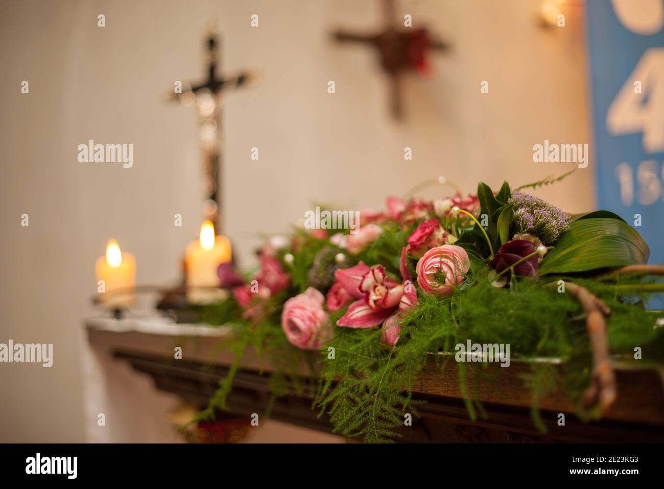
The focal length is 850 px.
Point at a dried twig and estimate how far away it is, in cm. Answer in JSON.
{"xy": [598, 348], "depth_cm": 68.9}
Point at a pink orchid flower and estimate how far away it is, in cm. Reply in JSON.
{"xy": [376, 297], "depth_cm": 90.3}
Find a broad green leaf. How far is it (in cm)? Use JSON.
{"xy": [595, 247], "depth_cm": 83.8}
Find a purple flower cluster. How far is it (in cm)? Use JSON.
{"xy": [538, 217], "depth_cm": 86.6}
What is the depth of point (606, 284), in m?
0.813
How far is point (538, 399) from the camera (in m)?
0.755
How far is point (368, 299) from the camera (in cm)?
90.9
